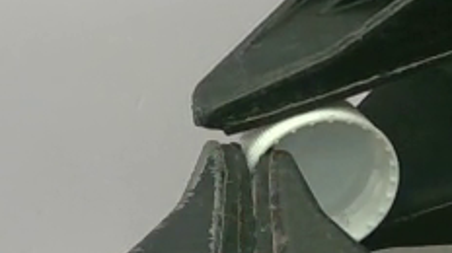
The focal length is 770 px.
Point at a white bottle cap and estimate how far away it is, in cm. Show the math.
Location: (343, 156)
Edges: (281, 121), (393, 200)
Size in pixels = sqrt((393 - 281)^2 + (200 - 121)^2) = 137 px
Physical size: about 2.7 cm
Distance from the camera = focal length * physical size / size in pixels = 770 * 2.7 / 137 = 15.2 cm
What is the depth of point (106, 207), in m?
0.723
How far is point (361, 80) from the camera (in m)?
0.149
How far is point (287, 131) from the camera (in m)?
0.147
